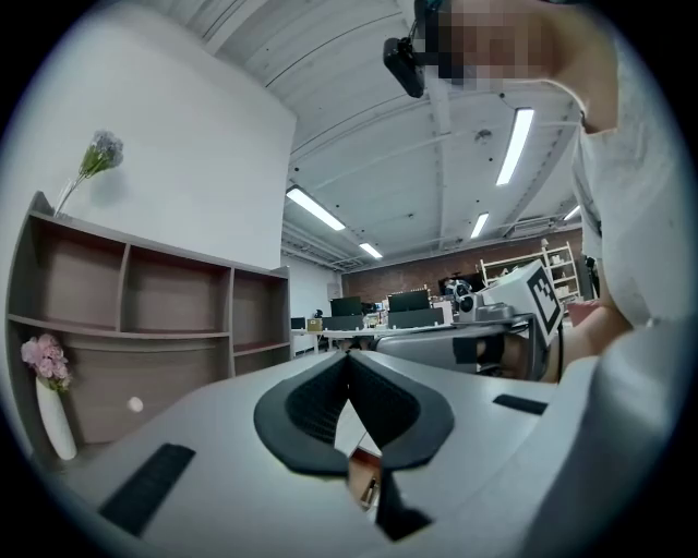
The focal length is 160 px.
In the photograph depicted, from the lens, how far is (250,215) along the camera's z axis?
27.91 inches

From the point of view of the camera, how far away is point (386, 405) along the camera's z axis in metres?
0.07

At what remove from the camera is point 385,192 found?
2.48m

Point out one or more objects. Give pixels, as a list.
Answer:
- wooden hutch (143,317)

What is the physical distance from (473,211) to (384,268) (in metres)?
2.84

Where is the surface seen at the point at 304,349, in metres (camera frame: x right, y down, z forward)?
(-1.123, 1.944, 4.076)

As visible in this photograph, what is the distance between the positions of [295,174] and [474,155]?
2.50m

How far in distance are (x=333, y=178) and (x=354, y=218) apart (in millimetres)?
1382

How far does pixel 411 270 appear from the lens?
462.9 cm

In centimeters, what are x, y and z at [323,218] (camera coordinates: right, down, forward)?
(-35.1, -85.6, 233.5)

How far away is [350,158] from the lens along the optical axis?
5.882 feet

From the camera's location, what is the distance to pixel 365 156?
177.5cm

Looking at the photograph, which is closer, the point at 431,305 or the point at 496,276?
the point at 431,305

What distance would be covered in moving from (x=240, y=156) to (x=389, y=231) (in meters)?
3.57

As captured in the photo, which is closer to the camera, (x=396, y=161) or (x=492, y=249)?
(x=396, y=161)

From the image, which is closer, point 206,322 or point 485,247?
point 206,322

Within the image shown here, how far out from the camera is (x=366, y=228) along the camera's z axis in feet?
11.87

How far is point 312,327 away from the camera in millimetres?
3050
